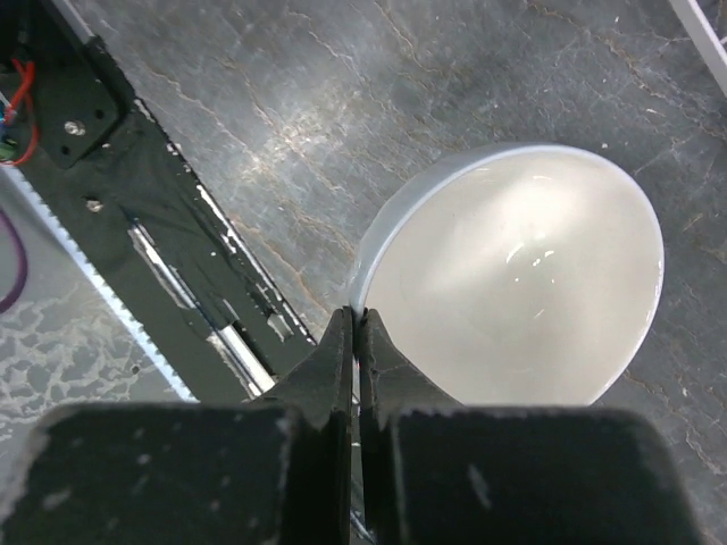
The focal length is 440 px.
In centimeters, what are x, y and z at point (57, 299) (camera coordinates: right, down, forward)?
(-24.4, 2.0, 35.0)

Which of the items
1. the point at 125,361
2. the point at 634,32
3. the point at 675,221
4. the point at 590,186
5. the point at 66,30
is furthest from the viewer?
the point at 125,361

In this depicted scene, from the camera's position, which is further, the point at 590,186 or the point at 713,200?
the point at 713,200

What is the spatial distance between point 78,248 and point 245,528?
369 millimetres

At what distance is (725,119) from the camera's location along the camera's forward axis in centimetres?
22.8

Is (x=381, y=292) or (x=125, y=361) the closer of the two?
(x=381, y=292)

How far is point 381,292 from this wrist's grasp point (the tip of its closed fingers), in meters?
0.017

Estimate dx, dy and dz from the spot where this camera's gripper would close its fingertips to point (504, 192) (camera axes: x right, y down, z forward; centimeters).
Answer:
(5.2, -4.6, 0.9)

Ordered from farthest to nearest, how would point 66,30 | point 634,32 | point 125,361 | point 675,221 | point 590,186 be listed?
point 125,361 → point 66,30 → point 675,221 → point 634,32 → point 590,186

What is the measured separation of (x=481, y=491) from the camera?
3.1cm

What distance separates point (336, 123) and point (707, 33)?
19.4 cm

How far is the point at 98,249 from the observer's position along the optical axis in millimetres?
328

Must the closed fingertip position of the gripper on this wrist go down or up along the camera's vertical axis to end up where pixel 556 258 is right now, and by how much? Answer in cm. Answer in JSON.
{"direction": "up", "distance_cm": 2.3}

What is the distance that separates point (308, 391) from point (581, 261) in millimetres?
138

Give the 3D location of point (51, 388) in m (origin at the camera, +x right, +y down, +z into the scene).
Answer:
(-0.269, 0.099, 0.379)

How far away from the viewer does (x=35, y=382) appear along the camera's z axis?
1.247 ft

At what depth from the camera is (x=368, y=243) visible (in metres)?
0.152

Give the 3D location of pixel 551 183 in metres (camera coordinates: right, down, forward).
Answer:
(0.066, -0.032, 0.156)

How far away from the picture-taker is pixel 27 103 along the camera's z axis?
0.301m

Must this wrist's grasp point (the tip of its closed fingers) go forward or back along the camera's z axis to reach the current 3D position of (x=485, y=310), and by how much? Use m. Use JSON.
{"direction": "forward", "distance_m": 0.037}

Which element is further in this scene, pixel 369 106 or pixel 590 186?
pixel 369 106

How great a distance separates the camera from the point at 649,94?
23.1 cm

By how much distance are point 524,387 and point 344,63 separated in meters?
0.203

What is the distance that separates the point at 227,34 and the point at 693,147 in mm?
273

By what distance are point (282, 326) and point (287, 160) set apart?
11.6 centimetres

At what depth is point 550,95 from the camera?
0.242m

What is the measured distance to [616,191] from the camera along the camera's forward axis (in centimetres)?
15.1
